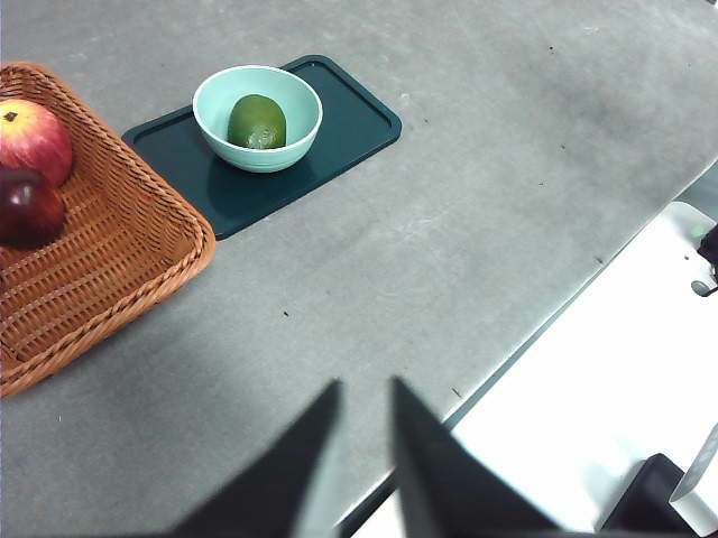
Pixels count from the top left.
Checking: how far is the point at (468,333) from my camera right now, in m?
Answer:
0.453
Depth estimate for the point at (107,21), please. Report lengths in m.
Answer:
0.614
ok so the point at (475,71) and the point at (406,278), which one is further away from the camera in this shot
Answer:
point at (475,71)
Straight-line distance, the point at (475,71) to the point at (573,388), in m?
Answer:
0.424
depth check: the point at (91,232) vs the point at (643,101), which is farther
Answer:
point at (643,101)
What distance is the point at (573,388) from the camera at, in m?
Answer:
0.438
